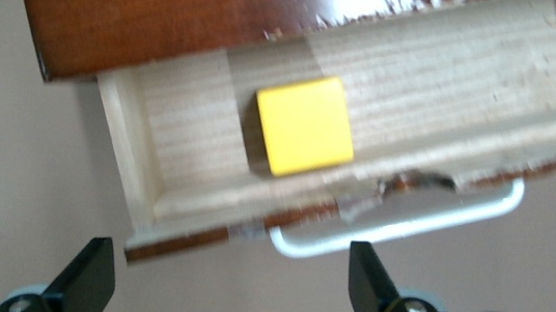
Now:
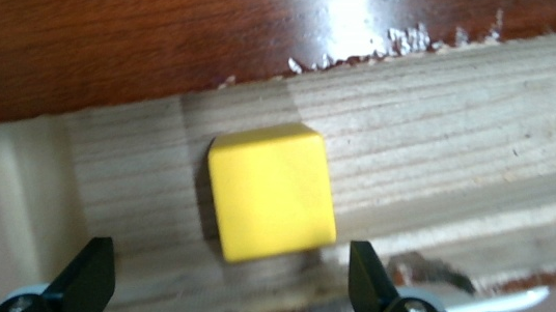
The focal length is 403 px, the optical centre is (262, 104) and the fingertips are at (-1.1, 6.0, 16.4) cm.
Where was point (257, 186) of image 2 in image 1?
[294, 118]
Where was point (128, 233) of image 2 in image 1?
[191, 168]
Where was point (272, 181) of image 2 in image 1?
[305, 114]
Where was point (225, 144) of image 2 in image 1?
[268, 90]
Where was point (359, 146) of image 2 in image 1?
[369, 96]
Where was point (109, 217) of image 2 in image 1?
[177, 156]
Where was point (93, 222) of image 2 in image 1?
[165, 160]
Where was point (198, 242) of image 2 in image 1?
[246, 171]
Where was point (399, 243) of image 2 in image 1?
[401, 161]
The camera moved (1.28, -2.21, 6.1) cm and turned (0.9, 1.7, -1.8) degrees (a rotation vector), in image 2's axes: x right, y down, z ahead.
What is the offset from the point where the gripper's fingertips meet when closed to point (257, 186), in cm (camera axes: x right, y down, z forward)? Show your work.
Match in image 1: (294, 118)
Lens distortion: small
Corrected for the turn = (294, 118) rotated by (-0.9, -1.7, 1.8) degrees = (281, 125)
Disparity in y = 125 - 186 = -61 px
Pixels from centre = 125 - 104 = 21 px
Depth = (focal length * move down - pixels from centre * move ahead) / disparity = (403 * (-2.21) - 21 * 6.1) / (-61) = (-890.63 - 128.1) / (-61) = -1018.73 / (-61) = 16.7 cm
Right of the camera = (x - centre x) * depth / focal length = (257 - 262) * 16.7 / 403 = -0.2 cm
Down from the camera = (y - centre y) * depth / focal length = (186 - 104) * 16.7 / 403 = 3.4 cm
From the fingertips = (right, down, depth) - fingertips = (-0.2, 3.4, 16.7) - (-1.1, 6.0, 16.4) = (0.9, -2.6, 0.3) cm
Between the fingers? no
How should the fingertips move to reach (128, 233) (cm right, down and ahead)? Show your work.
Match in image 1: (191, 168)
Lens distortion: small
Corrected for the turn = (191, 168) rotated by (-0.9, -1.7, 1.8) degrees = (176, 172)
Disparity in y = 172 - 233 = -61 px
Pixels from centre = 172 - 104 = 68 px
Depth = (focal length * move down - pixels from centre * move ahead) / disparity = (403 * (-2.21) - 68 * 6.1) / (-61) = (-890.63 - 414.8) / (-61) = -1305.43 / (-61) = 21.4 cm
Right of the camera = (x - centre x) * depth / focal length = (128 - 262) * 21.4 / 403 = -7.1 cm
Down from the camera = (y - centre y) * depth / focal length = (233 - 104) * 21.4 / 403 = 6.9 cm
From the fingertips = (right, down, depth) - fingertips = (-7.1, 6.9, 21.4) - (-1.1, 6.0, 16.4) = (-6.0, 0.9, 5.0) cm
Between the fingers? no
